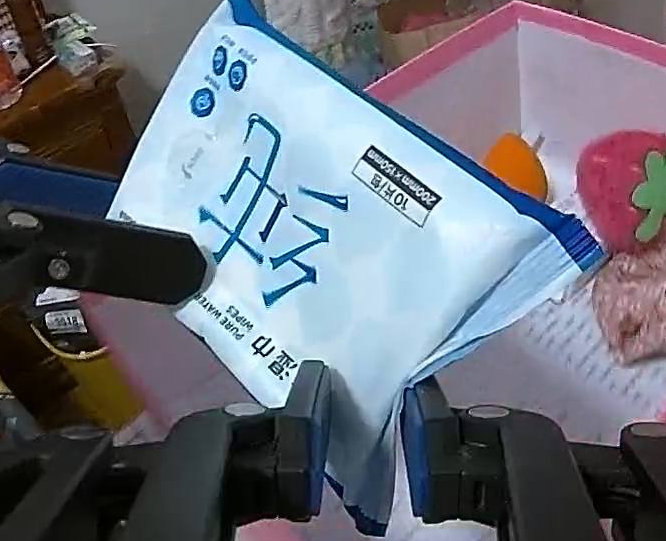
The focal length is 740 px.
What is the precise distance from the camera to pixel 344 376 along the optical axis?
0.146m

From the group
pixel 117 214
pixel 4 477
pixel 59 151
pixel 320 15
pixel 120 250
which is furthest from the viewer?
pixel 59 151

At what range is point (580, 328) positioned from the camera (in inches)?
14.12

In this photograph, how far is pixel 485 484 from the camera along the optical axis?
99 mm

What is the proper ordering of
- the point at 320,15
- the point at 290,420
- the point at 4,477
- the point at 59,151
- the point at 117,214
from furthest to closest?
1. the point at 59,151
2. the point at 320,15
3. the point at 117,214
4. the point at 290,420
5. the point at 4,477

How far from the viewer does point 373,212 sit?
0.479 ft

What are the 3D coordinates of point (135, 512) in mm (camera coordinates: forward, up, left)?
(74, -26, 21)

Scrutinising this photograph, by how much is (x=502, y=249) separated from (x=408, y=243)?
0.019 meters

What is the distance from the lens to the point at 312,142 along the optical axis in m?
0.157

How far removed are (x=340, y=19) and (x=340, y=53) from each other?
4.9cm

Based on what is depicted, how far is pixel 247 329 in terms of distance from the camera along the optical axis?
0.537 ft

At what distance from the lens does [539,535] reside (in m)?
0.068

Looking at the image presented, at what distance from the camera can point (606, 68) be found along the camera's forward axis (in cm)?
36.8

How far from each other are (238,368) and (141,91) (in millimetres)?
1444

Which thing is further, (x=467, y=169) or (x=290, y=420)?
(x=467, y=169)

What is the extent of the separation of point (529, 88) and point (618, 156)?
0.095m

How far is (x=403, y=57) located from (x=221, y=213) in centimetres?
95.8

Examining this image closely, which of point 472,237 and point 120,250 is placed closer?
point 472,237

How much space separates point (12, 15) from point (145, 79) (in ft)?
1.617

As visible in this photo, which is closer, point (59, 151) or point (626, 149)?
point (626, 149)

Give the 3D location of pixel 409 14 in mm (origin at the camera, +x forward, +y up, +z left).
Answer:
(1176, 421, -126)

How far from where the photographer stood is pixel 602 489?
8.7 cm

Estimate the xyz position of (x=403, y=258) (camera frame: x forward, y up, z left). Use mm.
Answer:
(141, 2, -13)
